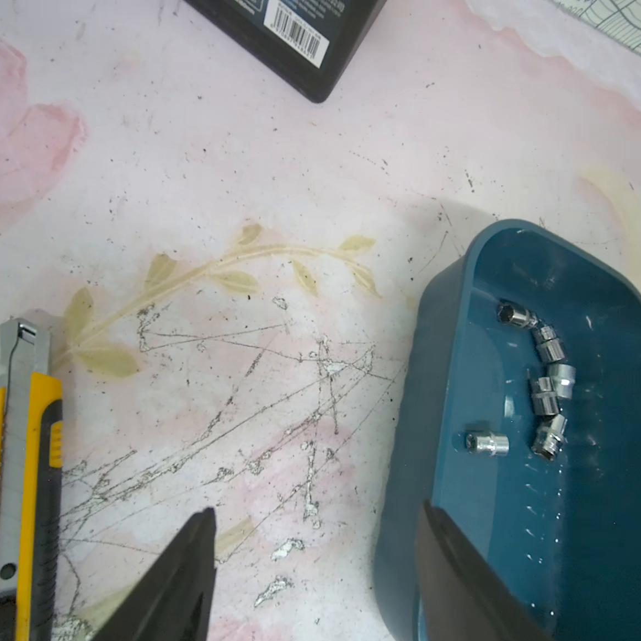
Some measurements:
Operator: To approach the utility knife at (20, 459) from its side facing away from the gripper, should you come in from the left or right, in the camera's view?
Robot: left
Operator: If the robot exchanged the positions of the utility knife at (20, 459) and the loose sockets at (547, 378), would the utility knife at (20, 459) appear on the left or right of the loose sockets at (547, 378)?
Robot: right
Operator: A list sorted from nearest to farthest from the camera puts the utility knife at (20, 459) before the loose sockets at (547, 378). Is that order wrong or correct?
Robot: correct
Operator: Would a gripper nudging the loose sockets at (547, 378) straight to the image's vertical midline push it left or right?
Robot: left
